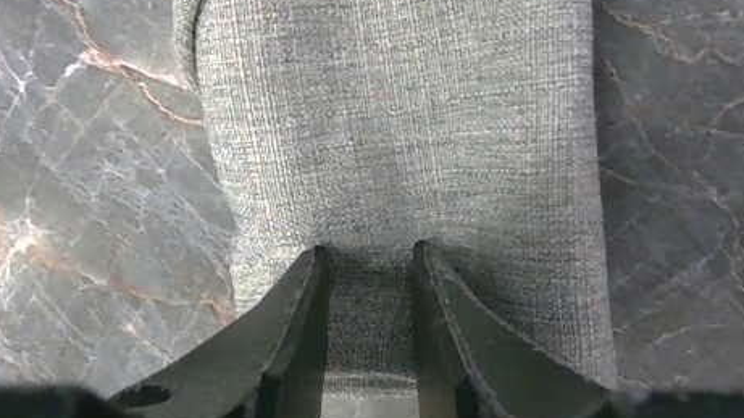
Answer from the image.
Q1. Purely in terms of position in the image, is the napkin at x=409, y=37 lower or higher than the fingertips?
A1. Higher.

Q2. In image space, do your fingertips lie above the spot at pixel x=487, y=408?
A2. Yes.

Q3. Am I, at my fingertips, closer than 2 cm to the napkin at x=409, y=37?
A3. No.

